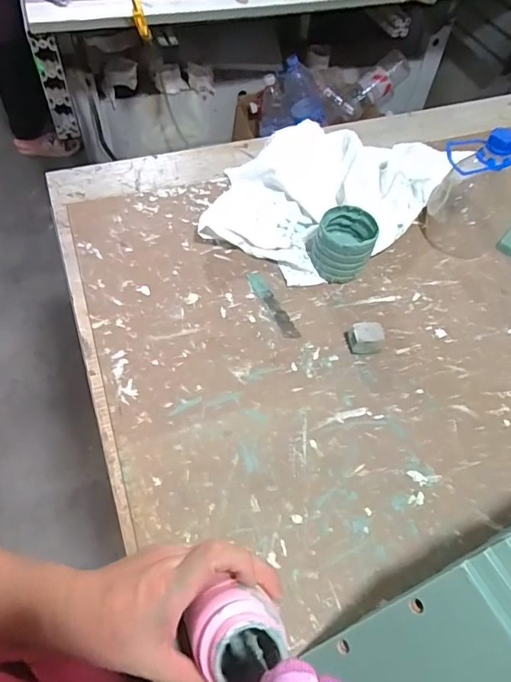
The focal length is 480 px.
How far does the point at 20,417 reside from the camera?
149.1 centimetres

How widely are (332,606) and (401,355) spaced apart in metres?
0.252

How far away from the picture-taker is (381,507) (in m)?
0.411

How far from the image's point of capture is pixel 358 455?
0.438 meters

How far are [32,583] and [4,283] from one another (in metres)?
1.632

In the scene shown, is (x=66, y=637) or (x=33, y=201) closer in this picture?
(x=66, y=637)

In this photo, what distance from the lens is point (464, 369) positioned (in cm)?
49.9

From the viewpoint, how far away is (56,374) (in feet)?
5.154

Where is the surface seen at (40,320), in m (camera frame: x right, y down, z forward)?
(-0.738, -0.069, 1.635)

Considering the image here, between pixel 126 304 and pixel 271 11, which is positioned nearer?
pixel 126 304

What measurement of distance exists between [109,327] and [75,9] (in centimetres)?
90.3

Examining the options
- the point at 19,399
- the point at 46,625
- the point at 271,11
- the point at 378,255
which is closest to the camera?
the point at 46,625

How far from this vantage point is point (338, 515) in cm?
40.5

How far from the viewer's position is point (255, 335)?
0.506 metres

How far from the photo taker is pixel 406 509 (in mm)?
412

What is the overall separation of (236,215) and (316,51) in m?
1.215

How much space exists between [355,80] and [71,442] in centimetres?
140.4

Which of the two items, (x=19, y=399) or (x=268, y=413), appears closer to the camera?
(x=268, y=413)

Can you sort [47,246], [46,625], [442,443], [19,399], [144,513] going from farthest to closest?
[47,246], [19,399], [442,443], [144,513], [46,625]

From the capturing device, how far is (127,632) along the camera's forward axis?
0.289 meters

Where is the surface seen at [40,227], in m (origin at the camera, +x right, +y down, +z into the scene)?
(-0.827, -0.435, 1.827)

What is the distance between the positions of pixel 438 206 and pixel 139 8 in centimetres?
84.4

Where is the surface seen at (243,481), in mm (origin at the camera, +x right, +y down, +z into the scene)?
(-10, 123, 415)
